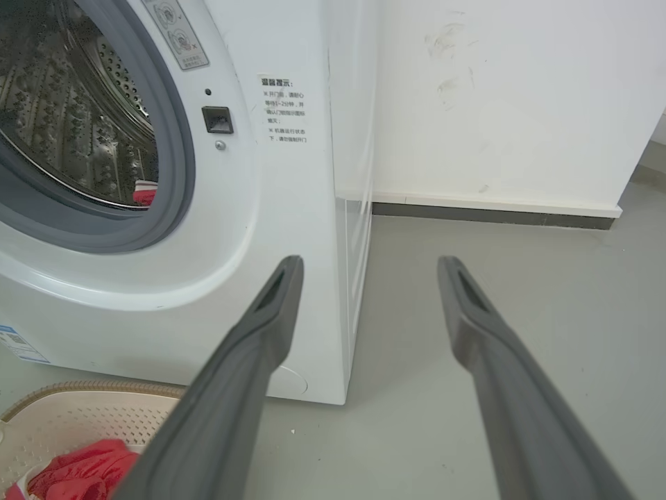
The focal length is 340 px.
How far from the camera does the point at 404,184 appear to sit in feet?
3.036

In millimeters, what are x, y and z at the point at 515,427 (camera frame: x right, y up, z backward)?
(35, -34, -62)

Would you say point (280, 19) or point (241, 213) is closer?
point (280, 19)

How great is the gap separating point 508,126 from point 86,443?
99.8 centimetres

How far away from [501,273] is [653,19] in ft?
1.931

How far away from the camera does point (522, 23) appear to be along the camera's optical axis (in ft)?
2.091

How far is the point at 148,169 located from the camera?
0.684 metres

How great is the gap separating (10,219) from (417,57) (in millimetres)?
740

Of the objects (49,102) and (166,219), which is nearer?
(166,219)

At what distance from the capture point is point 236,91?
0.890 ft

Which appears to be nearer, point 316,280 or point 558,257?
point 316,280

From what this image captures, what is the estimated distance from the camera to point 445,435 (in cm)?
53.1

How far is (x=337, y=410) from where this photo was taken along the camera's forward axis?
1.895 feet

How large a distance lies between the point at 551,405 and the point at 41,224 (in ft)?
1.747

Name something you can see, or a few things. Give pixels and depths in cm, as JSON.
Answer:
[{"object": "dark baseboard", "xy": [493, 216], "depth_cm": 92.1}]

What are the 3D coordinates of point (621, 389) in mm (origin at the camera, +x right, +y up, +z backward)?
(509, -247, -550)

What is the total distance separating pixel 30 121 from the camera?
1.816 ft

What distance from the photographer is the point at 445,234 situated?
0.917 metres
